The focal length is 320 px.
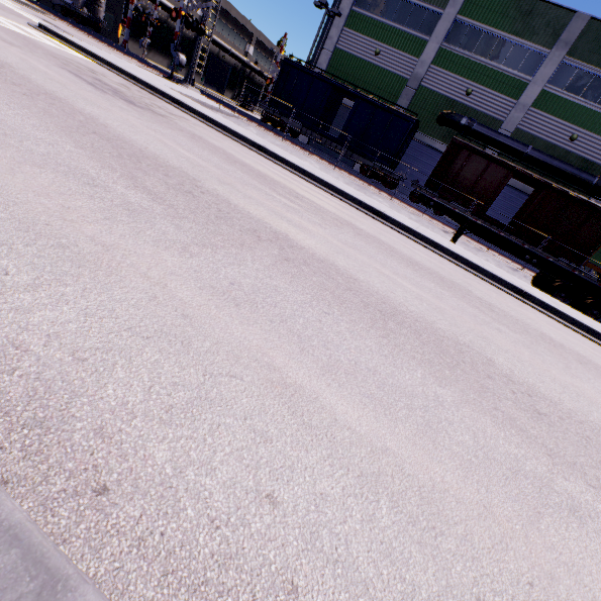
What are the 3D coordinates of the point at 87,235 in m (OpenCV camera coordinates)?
(-1.66, -0.50, 2.52)

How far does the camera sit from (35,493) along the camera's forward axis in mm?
1102

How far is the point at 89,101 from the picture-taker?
21.6ft

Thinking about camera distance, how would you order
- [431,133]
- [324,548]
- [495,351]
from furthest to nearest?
[431,133]
[495,351]
[324,548]

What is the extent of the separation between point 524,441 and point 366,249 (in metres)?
4.19

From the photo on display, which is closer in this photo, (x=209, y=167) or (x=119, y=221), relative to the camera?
(x=119, y=221)

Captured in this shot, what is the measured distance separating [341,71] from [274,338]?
32341mm

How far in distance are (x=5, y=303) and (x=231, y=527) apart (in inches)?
62.4

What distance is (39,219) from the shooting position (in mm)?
2423

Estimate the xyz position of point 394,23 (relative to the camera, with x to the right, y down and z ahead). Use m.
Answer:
(7.40, -21.79, 25.25)

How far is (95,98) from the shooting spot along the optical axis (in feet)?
23.4

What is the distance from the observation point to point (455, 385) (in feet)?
10.3

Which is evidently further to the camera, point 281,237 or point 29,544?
point 281,237

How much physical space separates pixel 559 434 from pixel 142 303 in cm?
400

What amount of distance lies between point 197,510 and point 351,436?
99 cm

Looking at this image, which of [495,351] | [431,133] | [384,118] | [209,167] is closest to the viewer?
[495,351]

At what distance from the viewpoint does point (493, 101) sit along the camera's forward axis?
2412 cm

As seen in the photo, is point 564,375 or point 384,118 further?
point 384,118

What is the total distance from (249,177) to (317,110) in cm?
2071

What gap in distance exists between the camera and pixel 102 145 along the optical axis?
14.9 feet

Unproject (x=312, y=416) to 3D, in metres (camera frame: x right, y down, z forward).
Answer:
(0.07, 0.70, 1.96)

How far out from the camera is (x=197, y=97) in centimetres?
1943

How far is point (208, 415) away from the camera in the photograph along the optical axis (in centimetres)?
165
